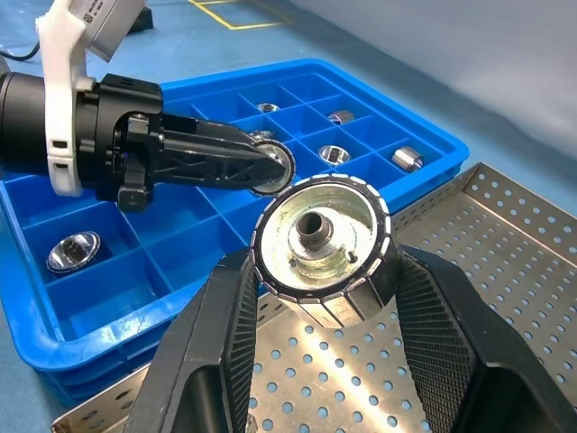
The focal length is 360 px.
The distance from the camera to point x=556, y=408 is 52 mm.
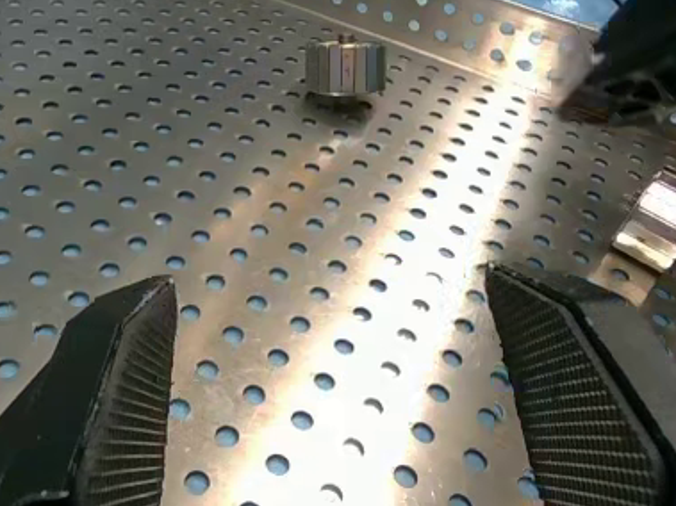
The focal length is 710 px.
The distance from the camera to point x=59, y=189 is 243 mm.
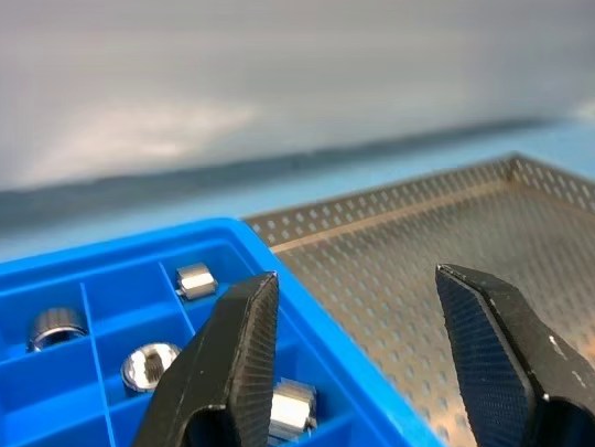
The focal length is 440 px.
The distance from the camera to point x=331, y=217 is 470 mm.
